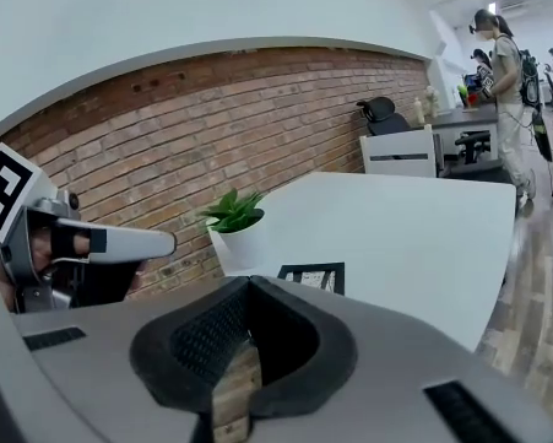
pixel of the dark strip: (314,277)
the point at (343,259) camera distance: 343 mm.
